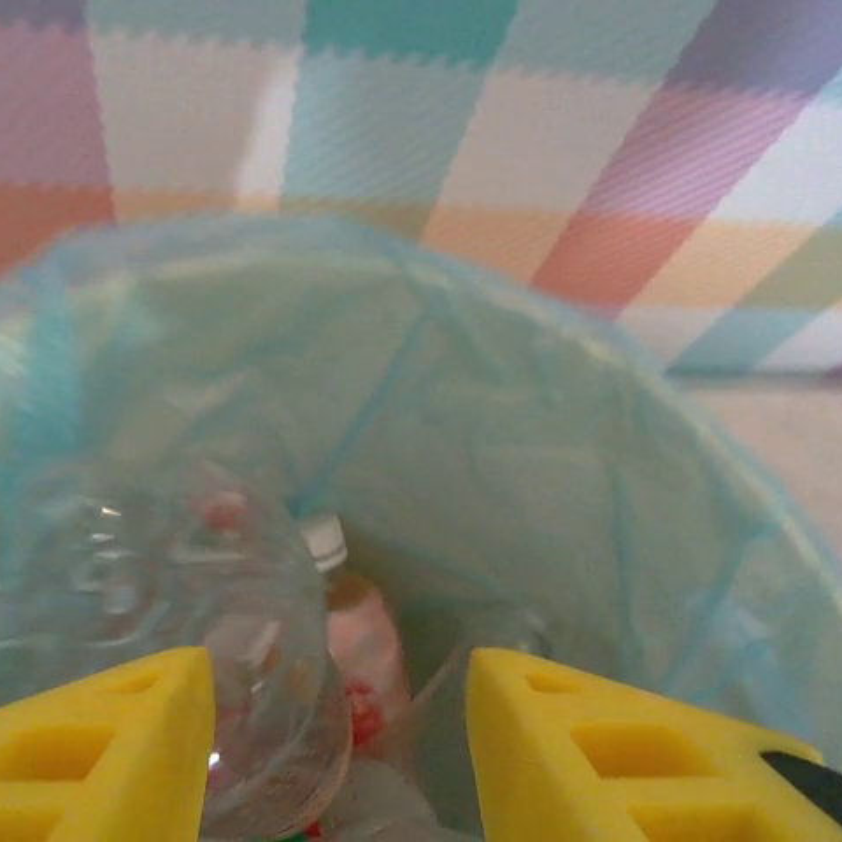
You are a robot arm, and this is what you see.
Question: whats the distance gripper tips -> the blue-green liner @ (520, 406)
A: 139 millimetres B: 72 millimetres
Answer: A: 139 millimetres

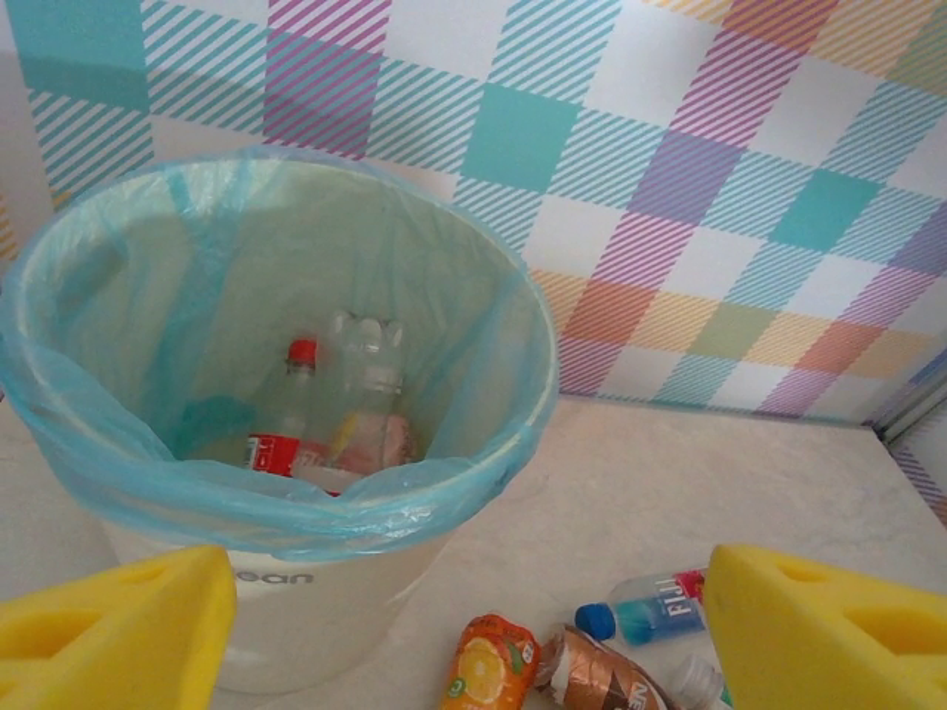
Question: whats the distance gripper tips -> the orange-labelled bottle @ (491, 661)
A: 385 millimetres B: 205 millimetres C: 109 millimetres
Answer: A: 385 millimetres

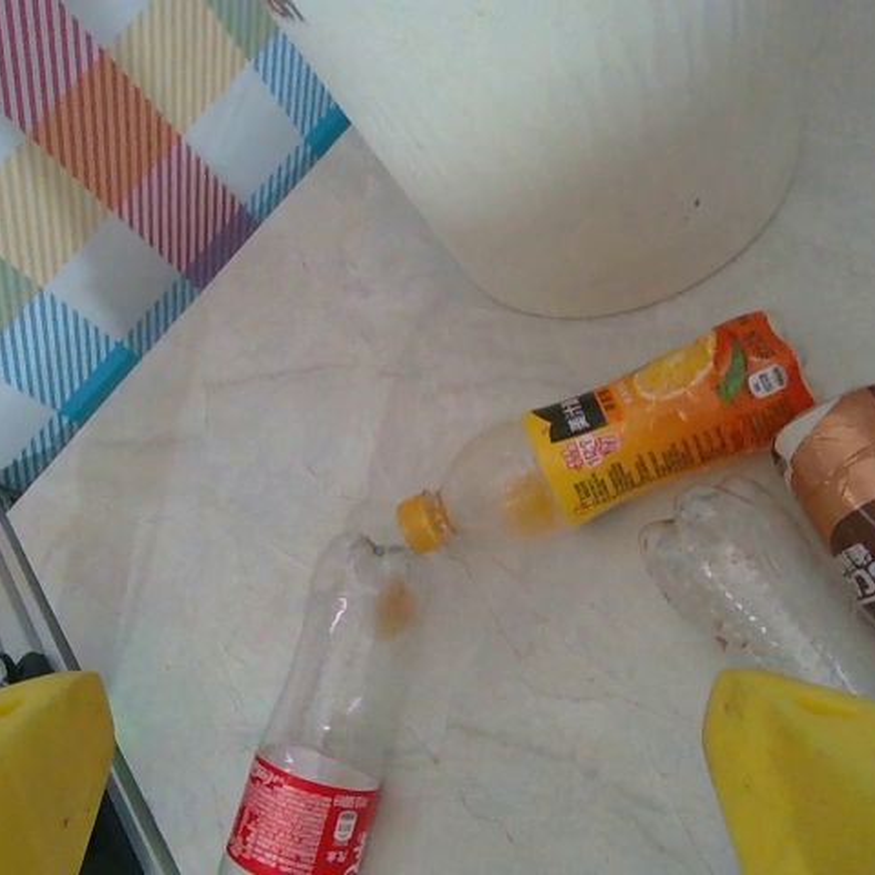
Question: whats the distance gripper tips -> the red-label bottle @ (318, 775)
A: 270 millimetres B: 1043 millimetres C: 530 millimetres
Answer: A: 270 millimetres

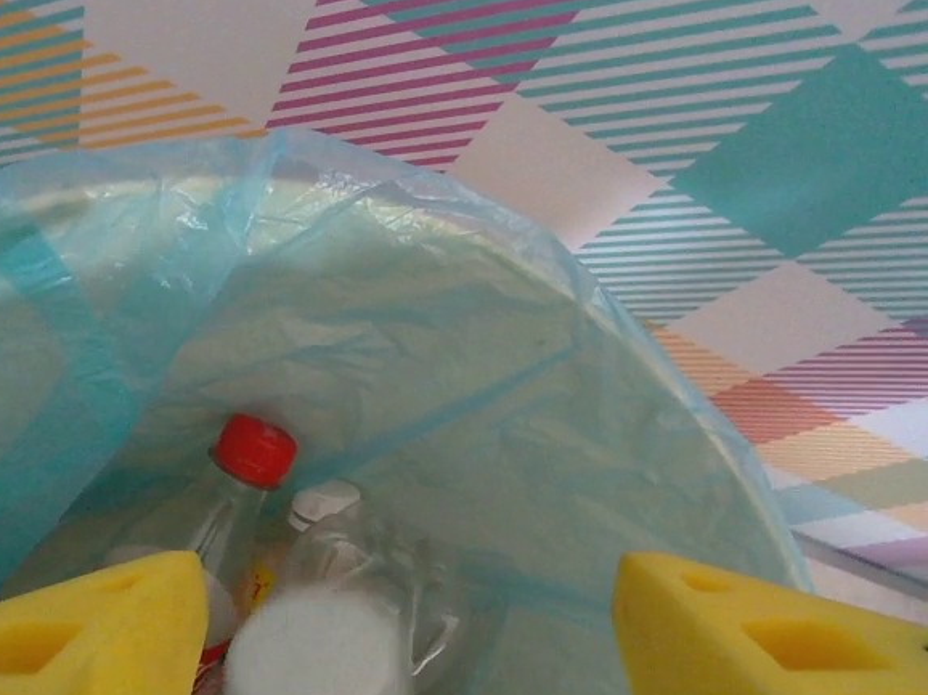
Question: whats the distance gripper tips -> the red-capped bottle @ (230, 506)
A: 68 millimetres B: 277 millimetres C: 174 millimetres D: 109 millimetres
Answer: C: 174 millimetres

